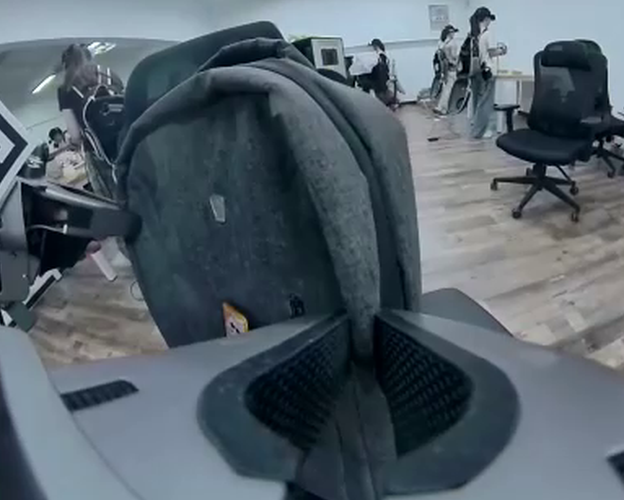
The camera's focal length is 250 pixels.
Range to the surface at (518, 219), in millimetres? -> Roughly 1183 millimetres.
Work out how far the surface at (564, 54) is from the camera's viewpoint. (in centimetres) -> Roughly 67.7 centimetres.
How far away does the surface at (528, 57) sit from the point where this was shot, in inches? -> Roughly 76.2 inches.
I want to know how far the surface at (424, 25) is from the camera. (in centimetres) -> Roughly 333.6 centimetres.
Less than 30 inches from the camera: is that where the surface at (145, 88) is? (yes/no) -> Yes.
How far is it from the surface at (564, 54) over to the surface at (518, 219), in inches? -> Roughly 45.0 inches.
